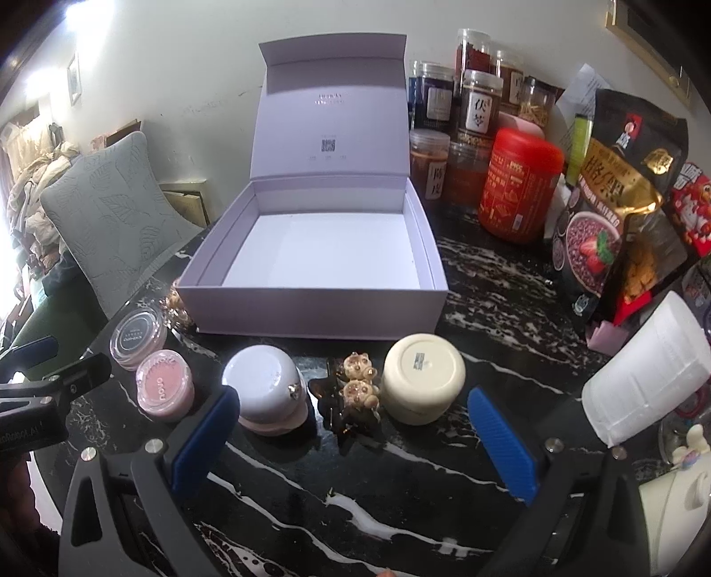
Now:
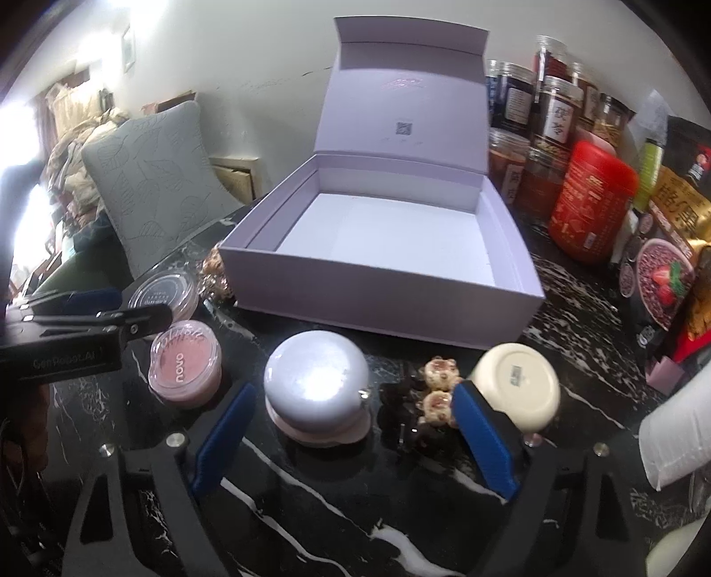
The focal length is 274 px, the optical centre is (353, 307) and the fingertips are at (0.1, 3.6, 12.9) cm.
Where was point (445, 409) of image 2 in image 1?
[359, 394]
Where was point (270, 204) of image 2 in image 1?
[216, 236]
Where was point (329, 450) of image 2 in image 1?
[282, 437]
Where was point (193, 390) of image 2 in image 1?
[173, 405]
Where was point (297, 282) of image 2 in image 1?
[241, 307]
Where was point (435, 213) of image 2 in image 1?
[366, 220]
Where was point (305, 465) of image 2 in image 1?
[268, 452]
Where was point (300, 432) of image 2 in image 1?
[254, 423]
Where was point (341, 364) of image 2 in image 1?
[275, 368]
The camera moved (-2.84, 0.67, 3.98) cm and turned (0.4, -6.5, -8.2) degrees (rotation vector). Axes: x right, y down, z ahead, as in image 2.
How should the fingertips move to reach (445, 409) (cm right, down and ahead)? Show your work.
In image 1: (359, 394)
Lens distortion: too large to triangulate
Depth ≈ 11.5 cm
Right of the camera ≈ 4.2 cm
Down from the camera ≈ 4.7 cm
From the fingertips = (right, down, depth) - fingertips = (4.2, 4.7, 11.5) - (0.1, 3.6, 12.9) = (4.1, 1.1, -1.4) cm
Would closing now pinch that exact spot? maybe
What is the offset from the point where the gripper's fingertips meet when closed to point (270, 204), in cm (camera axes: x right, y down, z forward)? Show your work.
In image 1: (216, 236)
Lens distortion: too large to triangulate
Depth ≈ 23.1 cm
Right of the camera ≈ -7.6 cm
Down from the camera ≈ -9.5 cm
From the fingertips = (right, down, depth) - fingertips = (-7.6, -9.5, 23.1) - (0.1, 3.6, 12.9) = (-7.7, -13.1, 10.2) cm
Would closing now pinch that exact spot? no
